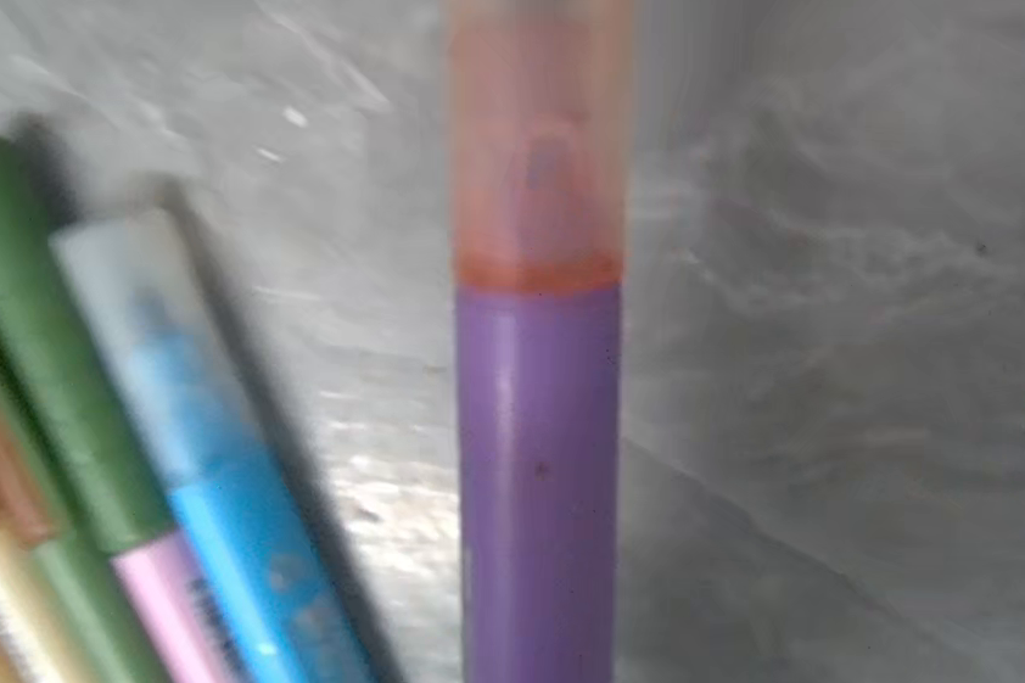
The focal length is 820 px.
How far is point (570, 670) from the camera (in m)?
0.07
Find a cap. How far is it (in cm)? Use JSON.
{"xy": [130, 278], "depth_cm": 11.4}
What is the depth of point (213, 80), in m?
0.12
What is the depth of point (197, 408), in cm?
11.5
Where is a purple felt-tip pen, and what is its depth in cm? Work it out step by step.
Pixel: (561, 425)
Opposite edges: (460, 444), (617, 444)
Span in pixels = 617 - 460 = 157 px
True span ≈ 1.4 cm
Depth = focal length * true span / span in pixels = 820 * 1.4 / 157 = 7.3 cm
